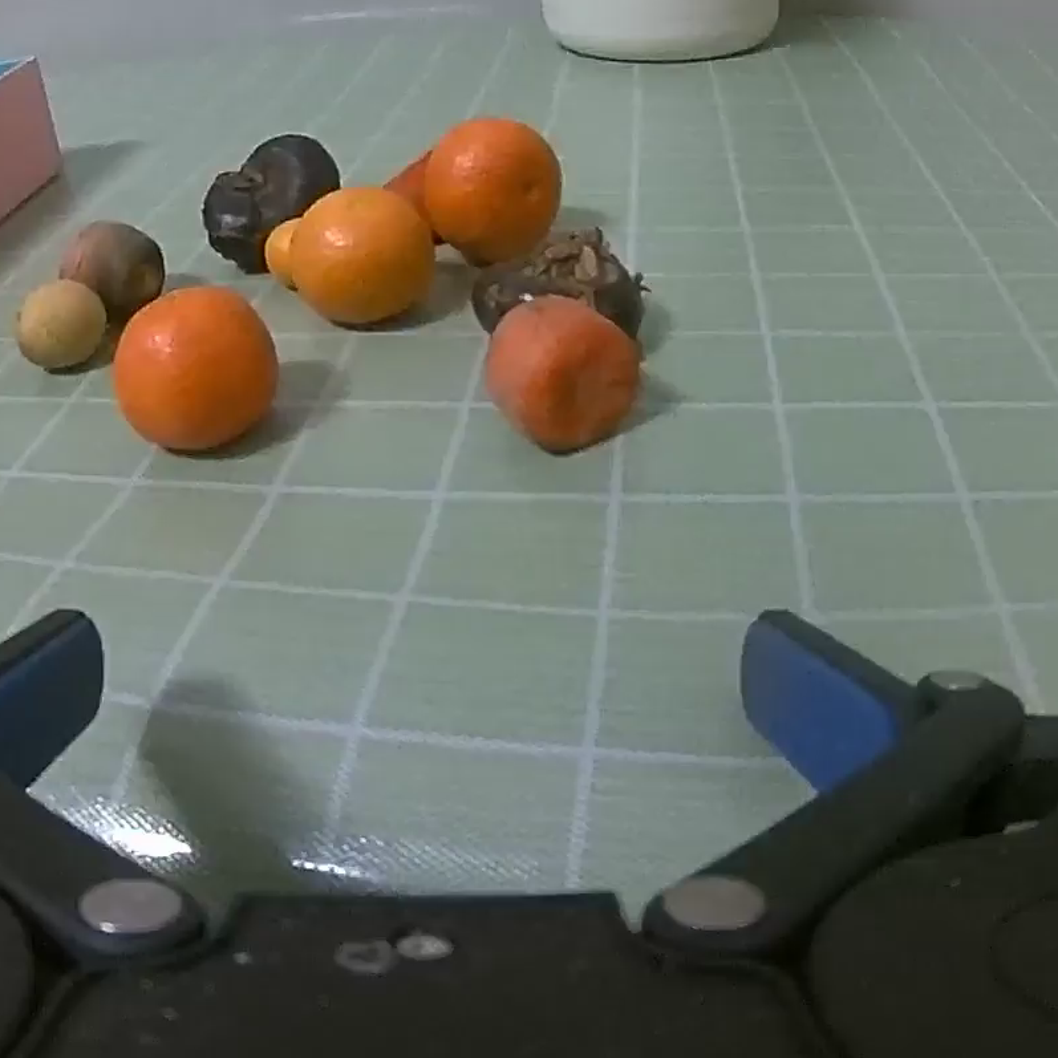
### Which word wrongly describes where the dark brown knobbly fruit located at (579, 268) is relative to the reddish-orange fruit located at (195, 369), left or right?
left

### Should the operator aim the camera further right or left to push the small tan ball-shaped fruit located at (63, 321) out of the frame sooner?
right

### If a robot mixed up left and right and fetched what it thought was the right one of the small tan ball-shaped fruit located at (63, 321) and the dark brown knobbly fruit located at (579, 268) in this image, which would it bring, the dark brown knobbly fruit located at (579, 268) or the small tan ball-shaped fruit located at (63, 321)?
the small tan ball-shaped fruit

